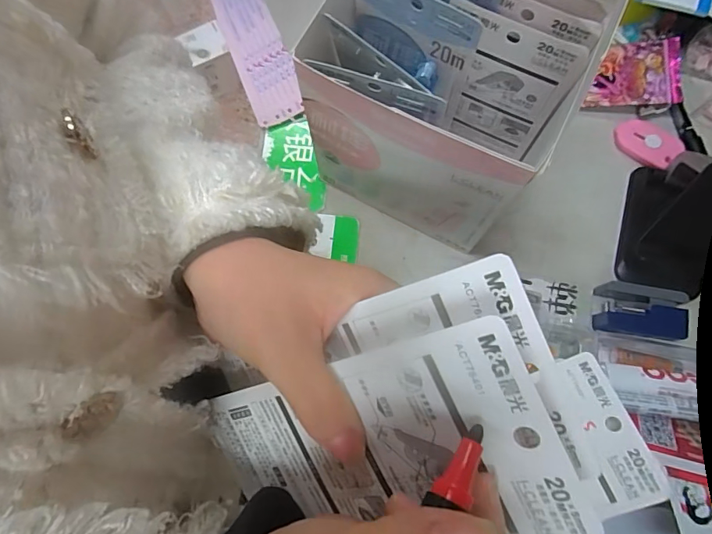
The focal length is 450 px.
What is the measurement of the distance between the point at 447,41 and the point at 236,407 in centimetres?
24.8

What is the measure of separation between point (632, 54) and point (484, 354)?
1.345 feet

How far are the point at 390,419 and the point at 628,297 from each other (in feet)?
0.919

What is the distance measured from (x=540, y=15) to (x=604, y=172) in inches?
7.57

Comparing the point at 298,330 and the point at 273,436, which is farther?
the point at 273,436

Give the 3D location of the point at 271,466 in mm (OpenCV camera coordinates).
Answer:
(-40, 93, 212)

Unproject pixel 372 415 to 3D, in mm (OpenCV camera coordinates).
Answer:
(6, 57, 174)

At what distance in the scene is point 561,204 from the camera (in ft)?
1.327

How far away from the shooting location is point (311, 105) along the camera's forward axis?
0.949ft

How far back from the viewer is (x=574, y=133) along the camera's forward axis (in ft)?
1.359

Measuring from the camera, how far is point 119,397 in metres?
0.162

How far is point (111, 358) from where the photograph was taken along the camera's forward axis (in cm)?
16.2

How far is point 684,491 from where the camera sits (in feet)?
0.932

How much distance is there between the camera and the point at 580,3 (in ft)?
0.839

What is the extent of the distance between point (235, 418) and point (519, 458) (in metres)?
0.128

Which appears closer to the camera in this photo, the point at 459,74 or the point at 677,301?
the point at 459,74

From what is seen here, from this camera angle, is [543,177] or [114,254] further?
[543,177]

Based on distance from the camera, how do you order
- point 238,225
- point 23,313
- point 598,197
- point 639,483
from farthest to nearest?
point 598,197 → point 639,483 → point 238,225 → point 23,313

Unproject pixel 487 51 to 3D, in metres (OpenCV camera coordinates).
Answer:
(0.082, -0.134, 0.282)

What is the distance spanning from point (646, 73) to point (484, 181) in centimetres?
26.7

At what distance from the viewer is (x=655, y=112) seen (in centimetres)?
41.1

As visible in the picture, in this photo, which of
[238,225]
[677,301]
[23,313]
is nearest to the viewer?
[23,313]

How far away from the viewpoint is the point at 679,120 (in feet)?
1.351
